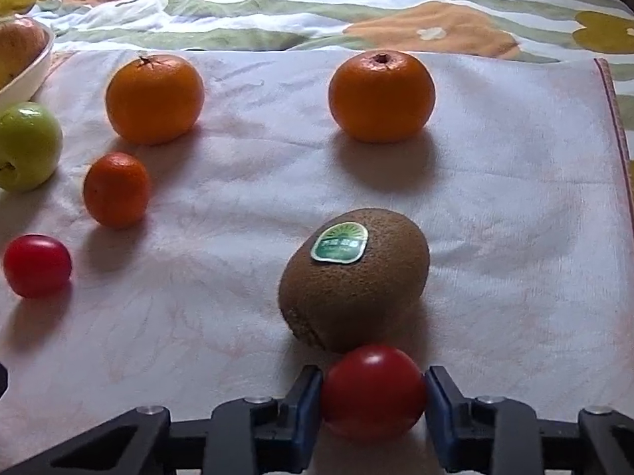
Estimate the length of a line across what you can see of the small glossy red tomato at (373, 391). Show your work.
Real span ≈ 2.7 cm
Edges: (373, 345), (373, 442)
Apparent span = 442 - 345 = 97 px
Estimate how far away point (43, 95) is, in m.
0.321
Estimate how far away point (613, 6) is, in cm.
92.5
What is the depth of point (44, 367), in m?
0.173
